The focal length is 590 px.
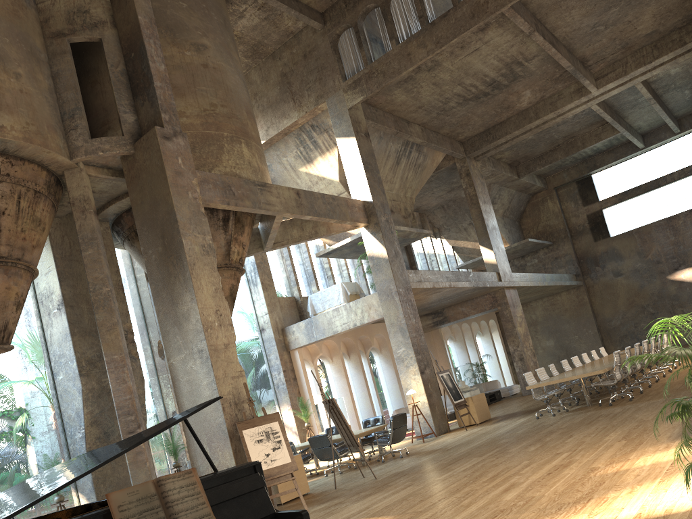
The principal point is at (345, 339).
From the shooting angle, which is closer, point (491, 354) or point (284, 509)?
point (284, 509)

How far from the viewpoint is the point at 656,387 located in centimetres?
1298

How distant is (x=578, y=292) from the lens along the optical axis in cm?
2829

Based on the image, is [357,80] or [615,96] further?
[615,96]

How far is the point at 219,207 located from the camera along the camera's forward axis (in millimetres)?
11587

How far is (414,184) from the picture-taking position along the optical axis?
825 inches

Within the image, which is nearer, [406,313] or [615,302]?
[406,313]

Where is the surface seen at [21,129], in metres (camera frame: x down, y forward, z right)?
(-3.13, 8.84, -4.83)

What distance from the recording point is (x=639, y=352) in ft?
44.8

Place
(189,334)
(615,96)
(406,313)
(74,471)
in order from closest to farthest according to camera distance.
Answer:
1. (74,471)
2. (189,334)
3. (406,313)
4. (615,96)

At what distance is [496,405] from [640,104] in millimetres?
12875

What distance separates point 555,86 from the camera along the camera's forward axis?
18885mm

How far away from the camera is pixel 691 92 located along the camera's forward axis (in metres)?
22.5

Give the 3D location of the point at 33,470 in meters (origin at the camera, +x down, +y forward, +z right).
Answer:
(9.18, 41.86, -22.03)

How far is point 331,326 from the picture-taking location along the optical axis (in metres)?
17.0

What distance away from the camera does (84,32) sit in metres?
9.98

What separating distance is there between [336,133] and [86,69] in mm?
6323

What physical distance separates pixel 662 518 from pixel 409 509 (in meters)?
3.15

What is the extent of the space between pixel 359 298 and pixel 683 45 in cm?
1185

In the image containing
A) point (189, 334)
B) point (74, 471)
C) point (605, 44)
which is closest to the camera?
point (74, 471)

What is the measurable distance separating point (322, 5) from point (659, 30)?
31.6 feet

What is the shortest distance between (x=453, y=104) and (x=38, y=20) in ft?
39.4

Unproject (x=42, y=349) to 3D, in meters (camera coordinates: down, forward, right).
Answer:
(0.62, 36.99, -18.88)
